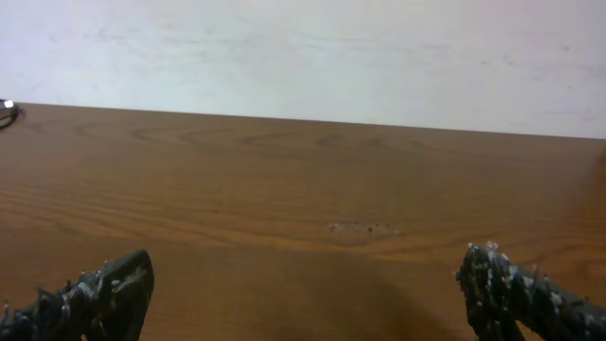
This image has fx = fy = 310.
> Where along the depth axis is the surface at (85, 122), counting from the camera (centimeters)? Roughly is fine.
About 57 centimeters.
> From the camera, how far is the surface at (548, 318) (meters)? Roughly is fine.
About 0.06 meters.
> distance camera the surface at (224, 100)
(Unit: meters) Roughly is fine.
About 0.61 meters.
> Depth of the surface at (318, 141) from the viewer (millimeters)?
About 537 millimeters.
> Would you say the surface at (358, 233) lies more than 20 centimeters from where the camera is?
Yes.
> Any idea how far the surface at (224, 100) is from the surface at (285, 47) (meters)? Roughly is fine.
About 0.16 meters.
